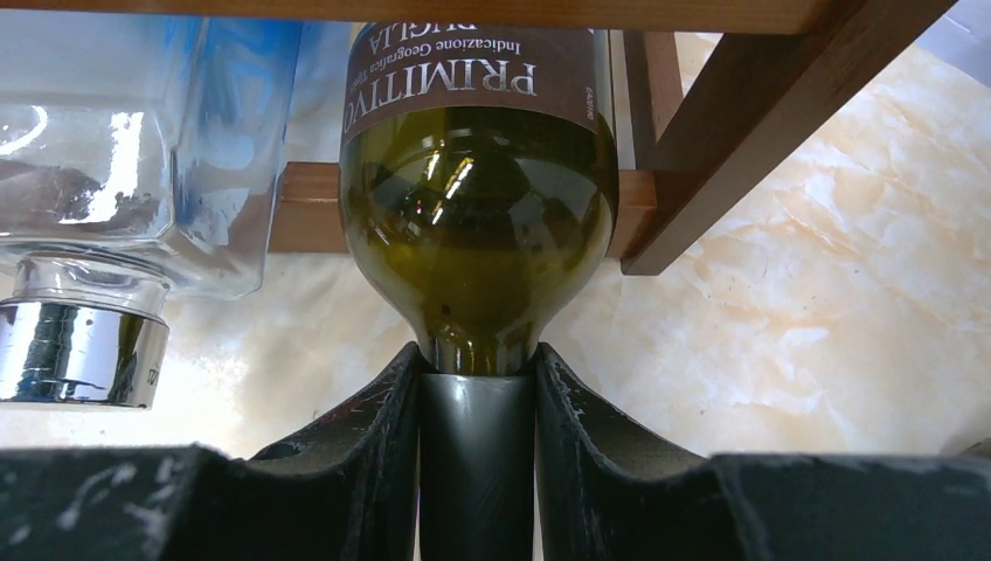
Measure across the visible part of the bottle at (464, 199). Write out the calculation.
Physical size ≈ 6.5 cm
Edge pixels: (340, 195), (616, 205)
Size in pixels = √((616 − 340)² + (205 − 195)²) = 276 px
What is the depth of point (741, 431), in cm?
18.2
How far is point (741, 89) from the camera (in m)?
0.115
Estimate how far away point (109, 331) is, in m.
0.112
